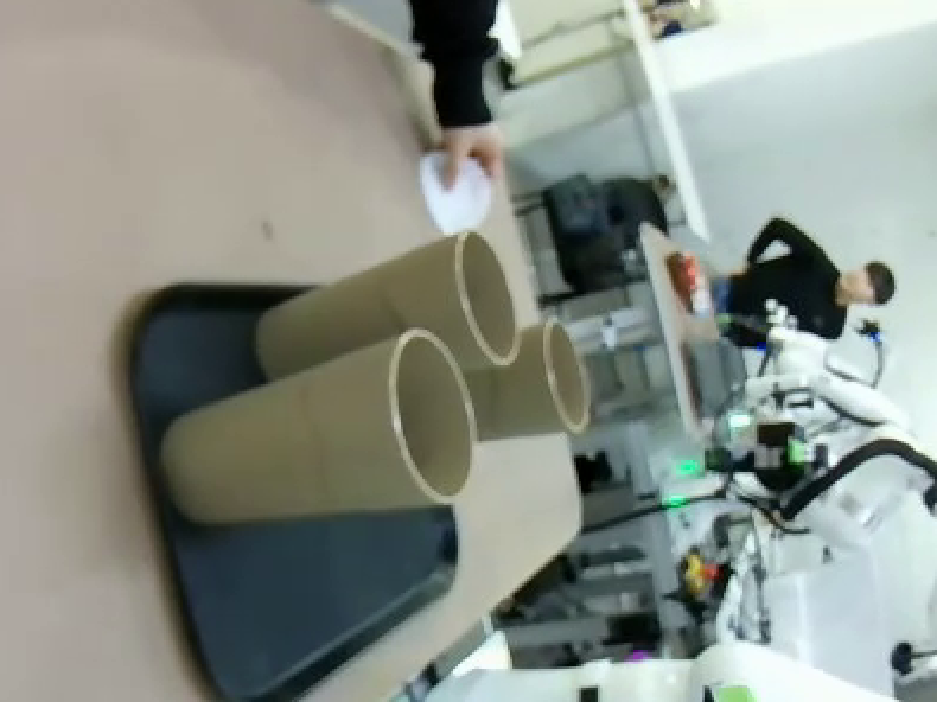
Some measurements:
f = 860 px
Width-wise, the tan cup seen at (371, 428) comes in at 0.071 meters.
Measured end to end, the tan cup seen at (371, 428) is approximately 0.167 meters.
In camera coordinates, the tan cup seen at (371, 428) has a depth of 0.387 meters.
